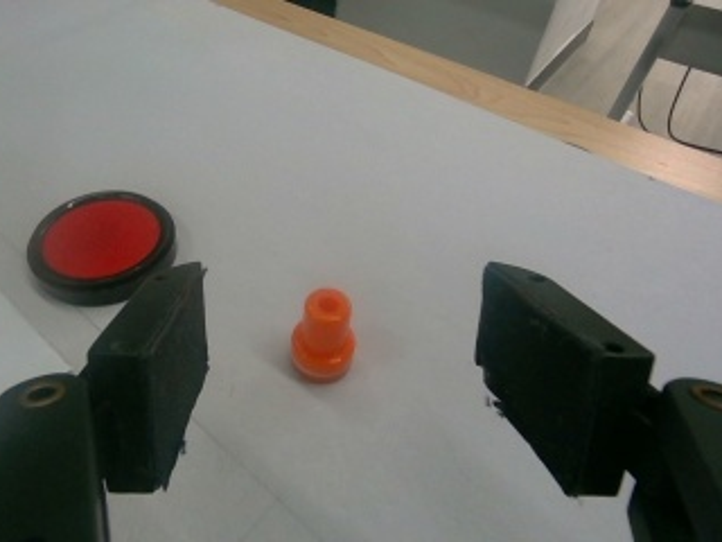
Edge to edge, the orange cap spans 0.024 metres.
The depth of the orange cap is 0.188 metres.
